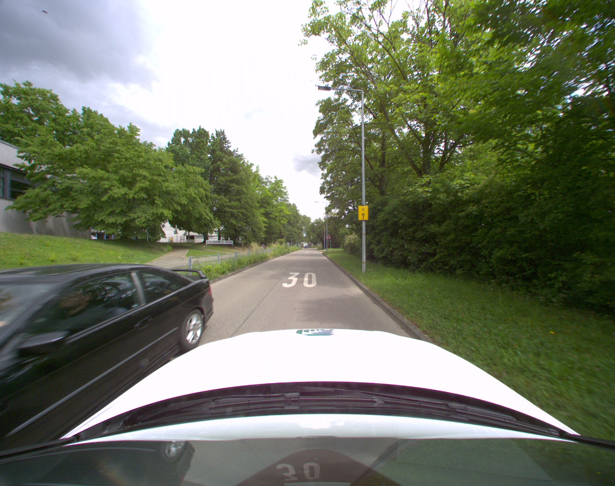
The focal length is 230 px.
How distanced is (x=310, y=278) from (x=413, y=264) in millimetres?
4365

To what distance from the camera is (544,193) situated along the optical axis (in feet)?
14.2

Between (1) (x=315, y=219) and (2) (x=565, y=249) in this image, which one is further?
(1) (x=315, y=219)

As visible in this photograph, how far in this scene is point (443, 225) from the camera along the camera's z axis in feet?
24.4

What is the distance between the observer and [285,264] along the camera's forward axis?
16.3 m

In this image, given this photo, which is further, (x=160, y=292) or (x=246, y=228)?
(x=246, y=228)

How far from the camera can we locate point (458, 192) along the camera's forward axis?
7.11 metres

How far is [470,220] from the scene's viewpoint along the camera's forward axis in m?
6.61

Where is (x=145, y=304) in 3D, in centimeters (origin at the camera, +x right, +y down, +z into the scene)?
(-208, 77, 287)

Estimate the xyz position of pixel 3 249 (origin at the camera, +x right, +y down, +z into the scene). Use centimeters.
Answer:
(-1415, 34, 1056)

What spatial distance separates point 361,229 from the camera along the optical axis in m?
14.9

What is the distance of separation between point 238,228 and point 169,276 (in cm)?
3152

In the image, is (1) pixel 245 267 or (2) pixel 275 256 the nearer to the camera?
(1) pixel 245 267

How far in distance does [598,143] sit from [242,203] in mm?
40789

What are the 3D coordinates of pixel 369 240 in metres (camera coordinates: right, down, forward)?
(3.04, -0.08, 12.06)

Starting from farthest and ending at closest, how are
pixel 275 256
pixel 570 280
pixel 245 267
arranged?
pixel 275 256 > pixel 245 267 > pixel 570 280

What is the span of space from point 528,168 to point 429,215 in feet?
13.5

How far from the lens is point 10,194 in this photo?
63.7ft

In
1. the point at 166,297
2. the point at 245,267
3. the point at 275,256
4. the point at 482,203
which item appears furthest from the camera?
the point at 275,256

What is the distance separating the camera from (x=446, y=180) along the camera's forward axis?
749cm

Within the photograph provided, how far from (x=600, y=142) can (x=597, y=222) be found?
70.6 inches

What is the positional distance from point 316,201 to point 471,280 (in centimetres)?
3184

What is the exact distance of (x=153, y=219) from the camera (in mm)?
19855
